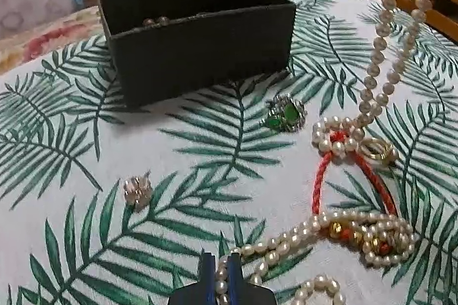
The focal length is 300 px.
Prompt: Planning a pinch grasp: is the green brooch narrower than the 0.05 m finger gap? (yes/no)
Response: Yes.

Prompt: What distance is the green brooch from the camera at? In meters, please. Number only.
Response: 0.18

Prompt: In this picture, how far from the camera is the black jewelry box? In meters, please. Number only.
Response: 0.17

